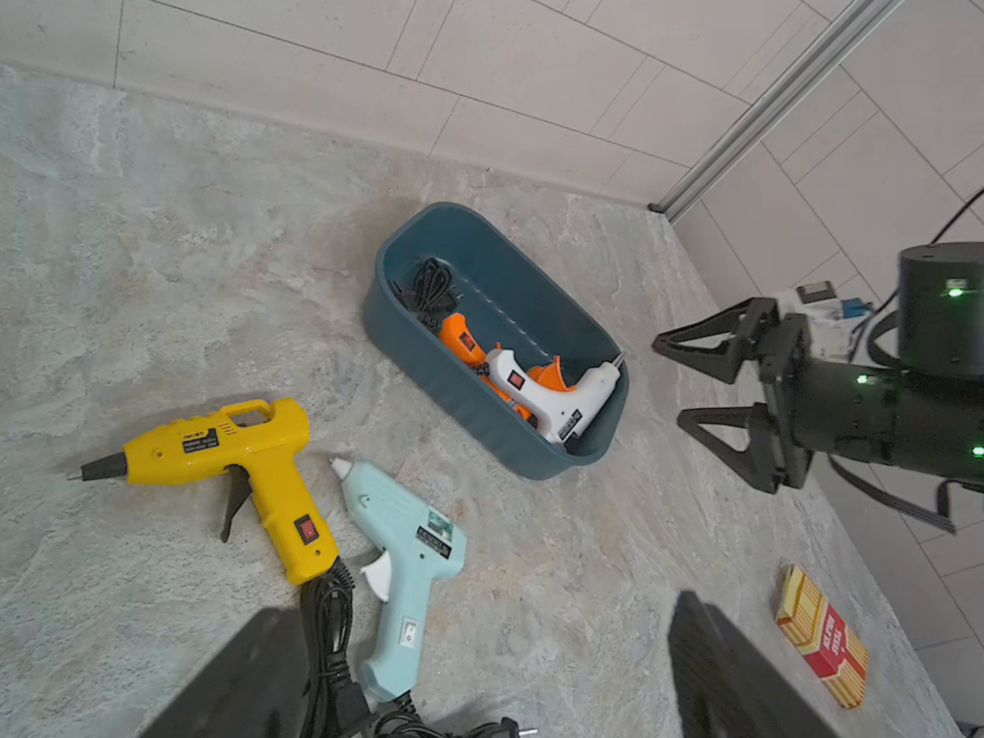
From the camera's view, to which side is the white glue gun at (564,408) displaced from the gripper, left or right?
Right

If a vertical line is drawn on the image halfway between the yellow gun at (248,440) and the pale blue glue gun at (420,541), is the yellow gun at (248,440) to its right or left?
Left

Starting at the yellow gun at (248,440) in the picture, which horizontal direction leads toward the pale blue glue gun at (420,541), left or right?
Right

